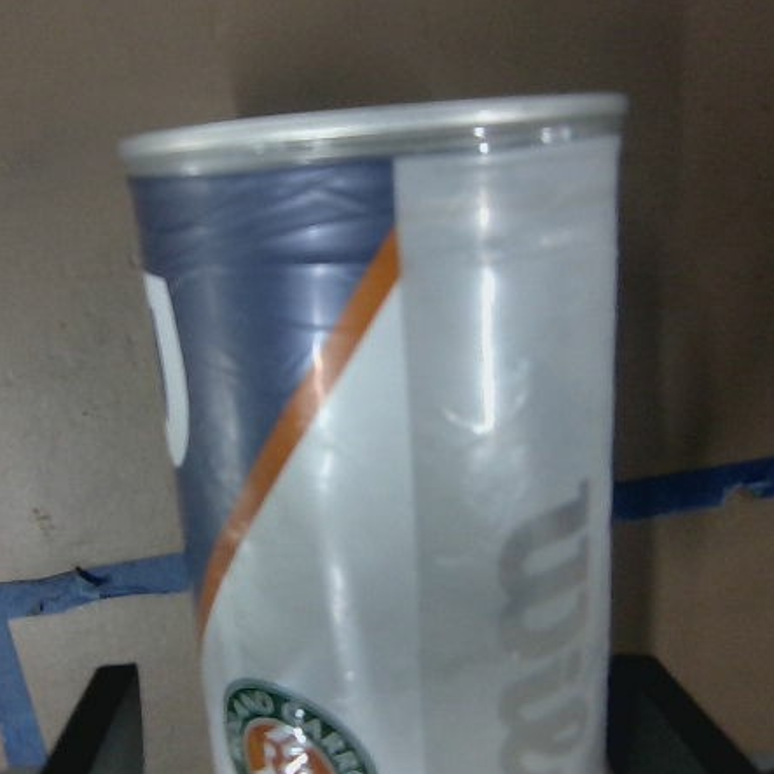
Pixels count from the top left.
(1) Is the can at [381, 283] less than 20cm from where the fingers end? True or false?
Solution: true
